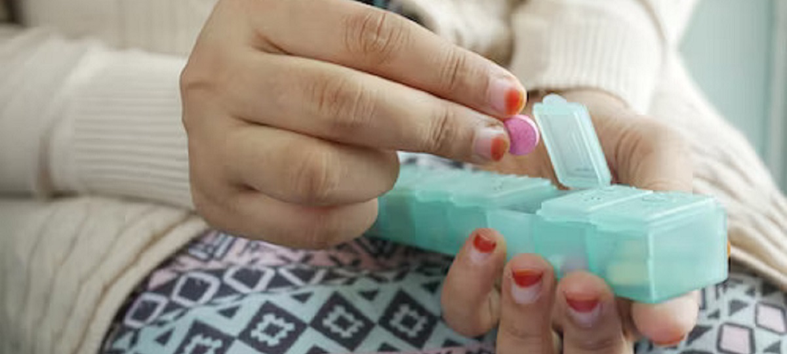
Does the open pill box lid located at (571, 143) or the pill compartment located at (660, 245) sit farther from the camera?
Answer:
open pill box lid
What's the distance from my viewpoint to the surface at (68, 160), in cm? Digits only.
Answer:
45.3
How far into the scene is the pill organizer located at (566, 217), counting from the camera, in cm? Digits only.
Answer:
34.0
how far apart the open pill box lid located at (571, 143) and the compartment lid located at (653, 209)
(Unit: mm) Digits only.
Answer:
56
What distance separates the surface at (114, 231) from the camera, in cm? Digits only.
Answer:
42.2
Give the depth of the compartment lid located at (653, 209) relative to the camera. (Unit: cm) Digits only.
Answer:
32.4
